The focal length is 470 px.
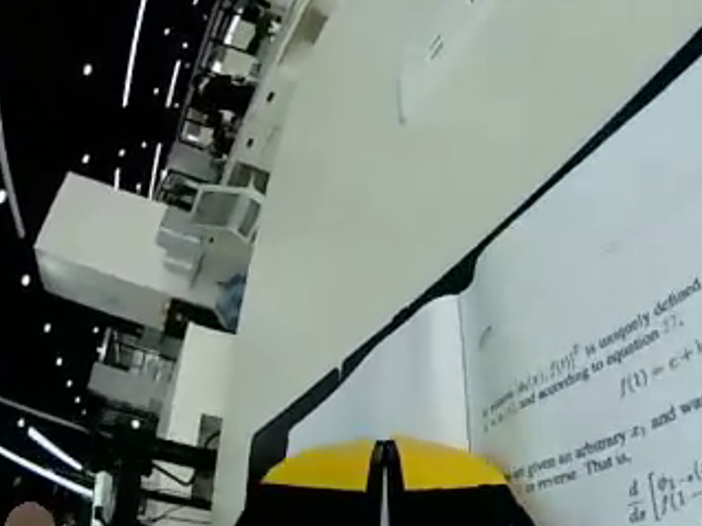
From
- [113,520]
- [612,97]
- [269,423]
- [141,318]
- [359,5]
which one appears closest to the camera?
[612,97]

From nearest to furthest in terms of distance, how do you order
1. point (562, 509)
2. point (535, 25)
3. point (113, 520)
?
point (562, 509) → point (535, 25) → point (113, 520)

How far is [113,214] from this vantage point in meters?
4.181

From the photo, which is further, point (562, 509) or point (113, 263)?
point (113, 263)

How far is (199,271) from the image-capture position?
391.0 cm

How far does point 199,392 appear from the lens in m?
1.843

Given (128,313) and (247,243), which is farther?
(128,313)

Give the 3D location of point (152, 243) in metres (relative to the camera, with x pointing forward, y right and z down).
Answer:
(4.151, -1.893, -0.172)

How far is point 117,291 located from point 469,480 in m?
4.633

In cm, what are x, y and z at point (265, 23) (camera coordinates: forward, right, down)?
(481.3, -102.6, -276.5)

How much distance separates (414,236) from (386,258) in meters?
0.025

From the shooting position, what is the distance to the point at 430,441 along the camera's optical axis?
12.0cm

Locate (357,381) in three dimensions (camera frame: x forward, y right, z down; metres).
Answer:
(0.201, 0.003, 0.053)

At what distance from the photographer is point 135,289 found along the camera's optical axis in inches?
158.17

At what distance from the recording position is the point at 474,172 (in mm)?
165

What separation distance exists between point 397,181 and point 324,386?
0.376ft

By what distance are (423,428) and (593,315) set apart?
6.4cm

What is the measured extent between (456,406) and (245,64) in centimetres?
550.8

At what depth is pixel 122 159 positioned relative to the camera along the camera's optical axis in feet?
16.427

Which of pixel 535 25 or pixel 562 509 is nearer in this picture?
pixel 562 509

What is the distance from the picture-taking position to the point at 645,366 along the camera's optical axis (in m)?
0.067

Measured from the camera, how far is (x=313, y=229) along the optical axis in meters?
0.373

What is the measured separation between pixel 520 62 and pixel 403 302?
0.348ft
